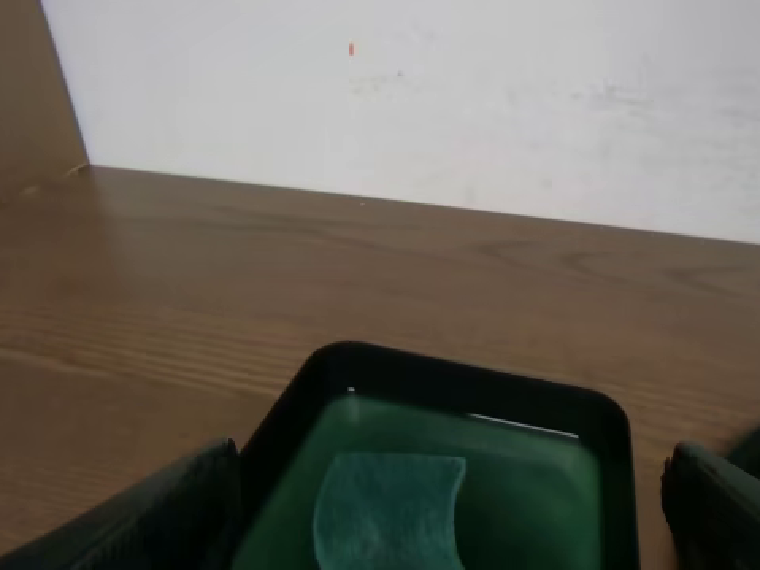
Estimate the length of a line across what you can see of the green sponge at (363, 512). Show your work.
True span ~ 6.4 cm
Opposite edges: (314, 512), (452, 512)
Span in the image = 452 - 314 = 138 px
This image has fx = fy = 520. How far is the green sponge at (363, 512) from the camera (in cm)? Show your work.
Distance = focal length * true span / span in the image = 520 * 6.4 / 138 = 24.1 cm
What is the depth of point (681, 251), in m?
0.554
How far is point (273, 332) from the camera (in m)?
0.388
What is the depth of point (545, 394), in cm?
30.8
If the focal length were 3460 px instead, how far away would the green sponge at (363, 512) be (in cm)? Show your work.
Distance = focal length * true span / span in the image = 3460 * 6.4 / 138 = 160.5 cm
